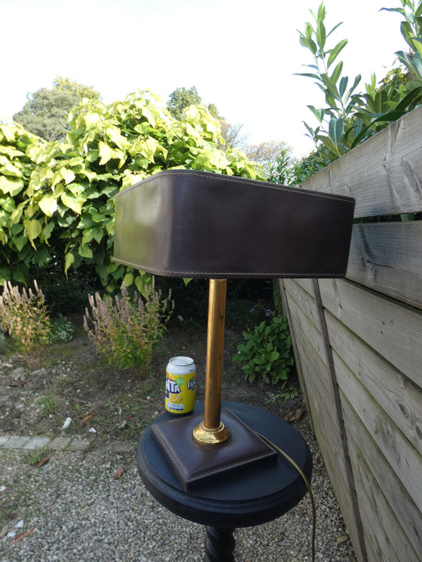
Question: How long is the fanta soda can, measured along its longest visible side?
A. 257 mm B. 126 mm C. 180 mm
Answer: B. 126 mm

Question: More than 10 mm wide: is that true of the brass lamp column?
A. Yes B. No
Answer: A. Yes

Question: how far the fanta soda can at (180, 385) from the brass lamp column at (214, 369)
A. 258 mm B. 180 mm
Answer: B. 180 mm

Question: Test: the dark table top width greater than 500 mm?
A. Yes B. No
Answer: B. No

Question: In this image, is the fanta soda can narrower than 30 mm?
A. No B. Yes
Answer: A. No

